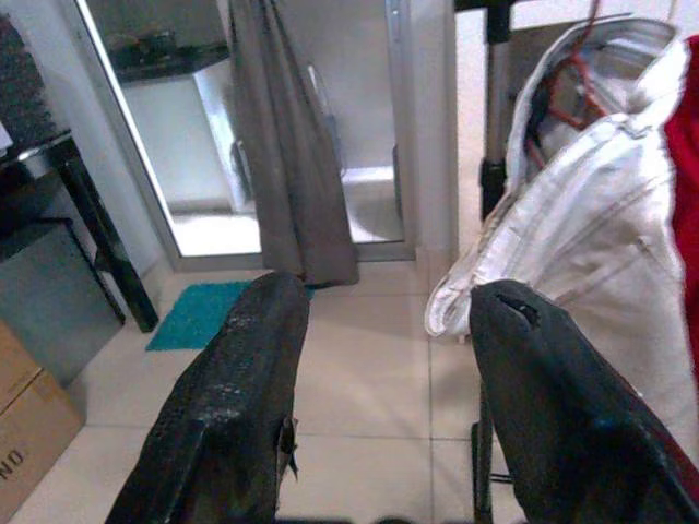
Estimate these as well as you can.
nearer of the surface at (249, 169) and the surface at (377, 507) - the surface at (377, 507)
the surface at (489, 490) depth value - 0.85 m
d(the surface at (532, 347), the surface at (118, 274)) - 1.50 m
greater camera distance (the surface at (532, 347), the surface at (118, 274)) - the surface at (118, 274)
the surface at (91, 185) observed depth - 1.24 m
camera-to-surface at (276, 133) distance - 1.21 m
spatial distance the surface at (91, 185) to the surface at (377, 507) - 1.12 m
